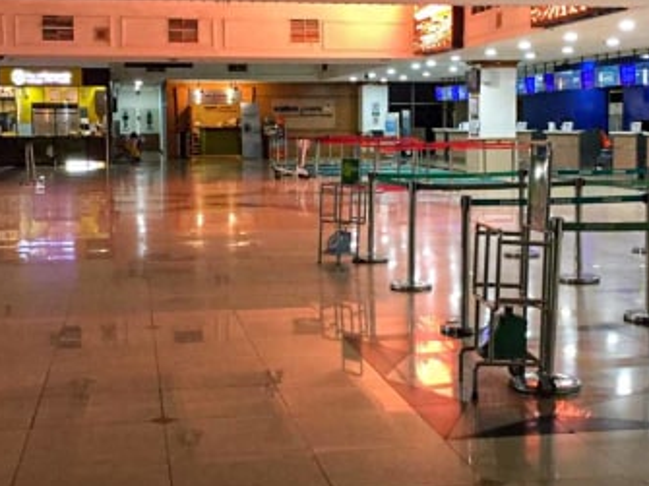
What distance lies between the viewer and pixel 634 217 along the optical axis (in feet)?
54.4

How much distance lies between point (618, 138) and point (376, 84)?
17857mm

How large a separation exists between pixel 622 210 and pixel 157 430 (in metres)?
13.9

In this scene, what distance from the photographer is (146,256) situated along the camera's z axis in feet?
39.4

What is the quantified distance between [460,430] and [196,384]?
176 cm

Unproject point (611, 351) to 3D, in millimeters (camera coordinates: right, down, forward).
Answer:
(2005, 758, 7100)

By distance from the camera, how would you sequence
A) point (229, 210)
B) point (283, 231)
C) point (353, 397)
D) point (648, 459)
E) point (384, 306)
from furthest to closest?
point (229, 210) > point (283, 231) > point (384, 306) > point (353, 397) > point (648, 459)

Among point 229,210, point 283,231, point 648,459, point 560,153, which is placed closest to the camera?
point 648,459

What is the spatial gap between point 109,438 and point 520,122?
117 feet

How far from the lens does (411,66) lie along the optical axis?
105ft

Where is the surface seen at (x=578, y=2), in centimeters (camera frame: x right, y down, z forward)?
(407, -385, 1612)

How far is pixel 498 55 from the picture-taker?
26997 millimetres

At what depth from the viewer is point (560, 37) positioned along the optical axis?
22315 mm

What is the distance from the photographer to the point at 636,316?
8.14 meters

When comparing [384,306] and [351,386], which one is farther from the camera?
[384,306]

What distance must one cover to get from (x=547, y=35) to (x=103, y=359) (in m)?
16.8

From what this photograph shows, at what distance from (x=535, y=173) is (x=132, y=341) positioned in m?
3.22

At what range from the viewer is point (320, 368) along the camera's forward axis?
6.63m

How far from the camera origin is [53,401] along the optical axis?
5912 millimetres

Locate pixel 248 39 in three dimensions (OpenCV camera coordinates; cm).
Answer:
(-206, -555, 2776)

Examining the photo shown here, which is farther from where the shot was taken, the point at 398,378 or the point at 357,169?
the point at 357,169

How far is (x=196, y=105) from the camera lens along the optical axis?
149ft

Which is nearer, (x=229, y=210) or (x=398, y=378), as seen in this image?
(x=398, y=378)
